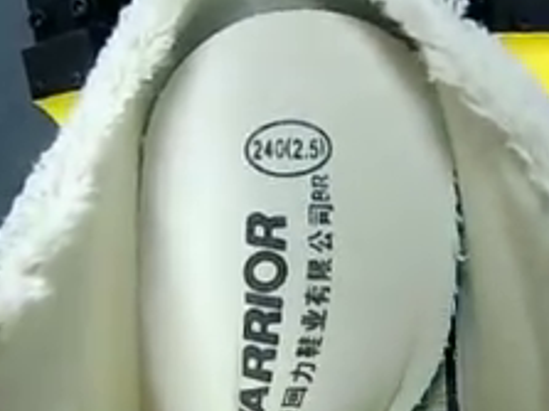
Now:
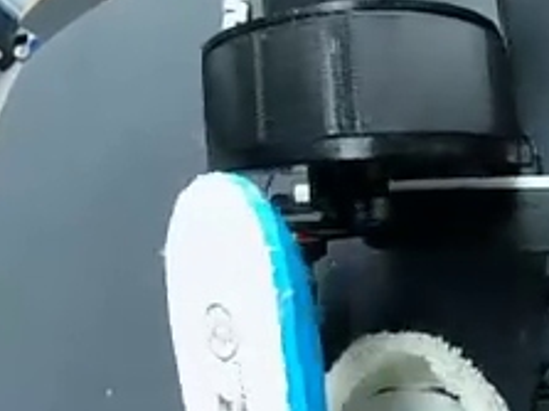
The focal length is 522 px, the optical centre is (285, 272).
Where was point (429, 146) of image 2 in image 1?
moved
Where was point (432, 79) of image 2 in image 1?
out of view
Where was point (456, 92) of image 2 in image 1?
out of view
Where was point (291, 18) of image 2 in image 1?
moved
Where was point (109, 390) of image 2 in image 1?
out of view
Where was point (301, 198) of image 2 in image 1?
out of view
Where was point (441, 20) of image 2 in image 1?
out of view
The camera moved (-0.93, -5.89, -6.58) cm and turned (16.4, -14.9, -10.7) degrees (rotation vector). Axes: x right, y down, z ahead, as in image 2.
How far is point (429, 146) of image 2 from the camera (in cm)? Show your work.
Same point in image 1: it moved, so can't triangulate
Estimated depth: about 8.3 cm
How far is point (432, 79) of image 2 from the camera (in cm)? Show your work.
Same point in image 1: out of view, so can't triangulate
Estimated depth: about 8.2 cm
